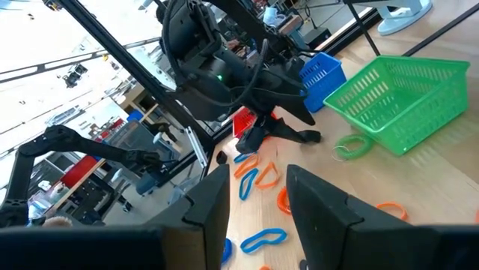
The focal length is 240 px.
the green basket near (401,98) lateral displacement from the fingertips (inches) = right 8.9
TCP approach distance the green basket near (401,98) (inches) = 10.0
